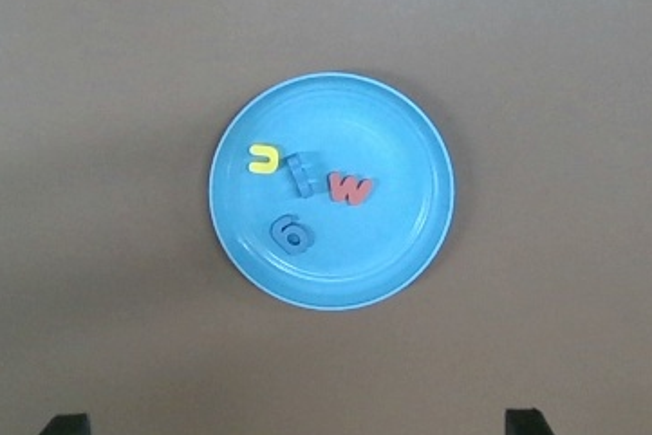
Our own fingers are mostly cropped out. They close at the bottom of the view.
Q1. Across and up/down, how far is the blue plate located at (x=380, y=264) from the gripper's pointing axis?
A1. 4.3 centimeters to the right, 7.2 centimeters down

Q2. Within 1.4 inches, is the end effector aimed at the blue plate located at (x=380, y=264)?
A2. No

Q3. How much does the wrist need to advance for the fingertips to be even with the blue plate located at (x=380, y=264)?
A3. 42.2 centimeters

